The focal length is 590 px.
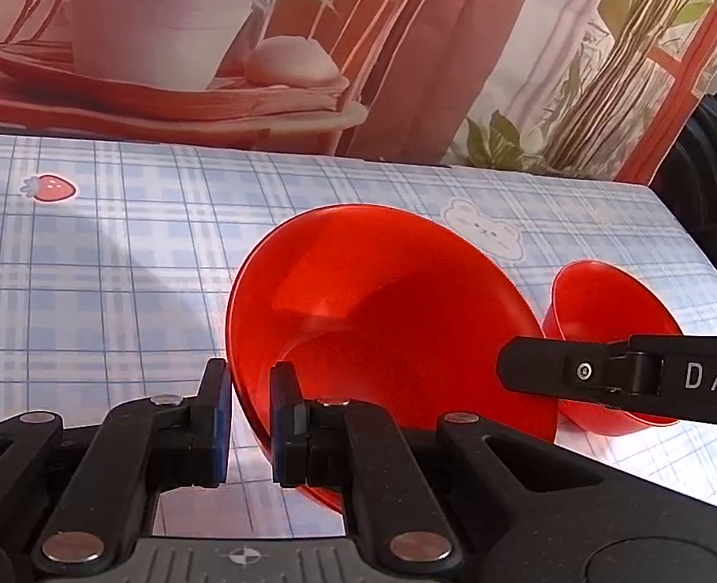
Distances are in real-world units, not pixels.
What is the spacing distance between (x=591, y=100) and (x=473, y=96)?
6.67 inches

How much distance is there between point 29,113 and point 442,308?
1.206 ft

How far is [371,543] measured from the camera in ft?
0.21

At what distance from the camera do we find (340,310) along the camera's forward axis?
222 mm

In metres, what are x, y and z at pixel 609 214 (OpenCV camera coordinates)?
(0.243, -0.066, 0.526)

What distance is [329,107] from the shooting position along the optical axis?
1.716 feet

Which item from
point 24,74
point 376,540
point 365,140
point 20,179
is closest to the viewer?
point 376,540

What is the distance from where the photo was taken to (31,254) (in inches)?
10.26

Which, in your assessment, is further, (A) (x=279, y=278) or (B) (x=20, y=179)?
(B) (x=20, y=179)

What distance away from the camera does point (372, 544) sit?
0.212ft

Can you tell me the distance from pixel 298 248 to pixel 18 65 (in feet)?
1.06

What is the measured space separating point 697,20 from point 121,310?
0.70 m

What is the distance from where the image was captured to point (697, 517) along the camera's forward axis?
0.215 ft

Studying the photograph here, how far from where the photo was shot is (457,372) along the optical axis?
0.22 metres

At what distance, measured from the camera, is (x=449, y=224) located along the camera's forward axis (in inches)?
16.20

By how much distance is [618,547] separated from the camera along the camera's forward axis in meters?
0.06

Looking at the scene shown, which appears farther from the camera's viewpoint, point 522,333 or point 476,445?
point 522,333

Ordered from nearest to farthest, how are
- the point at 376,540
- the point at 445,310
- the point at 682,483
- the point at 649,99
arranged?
the point at 376,540 → the point at 445,310 → the point at 682,483 → the point at 649,99

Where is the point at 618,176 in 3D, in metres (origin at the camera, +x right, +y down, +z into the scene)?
(0.365, -0.147, 0.751)

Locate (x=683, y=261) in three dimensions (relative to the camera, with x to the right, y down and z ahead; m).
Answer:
(0.331, -0.021, 0.530)

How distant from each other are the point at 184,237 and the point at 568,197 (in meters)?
0.36

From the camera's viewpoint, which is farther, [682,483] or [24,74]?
[24,74]

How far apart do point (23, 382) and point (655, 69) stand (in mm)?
714
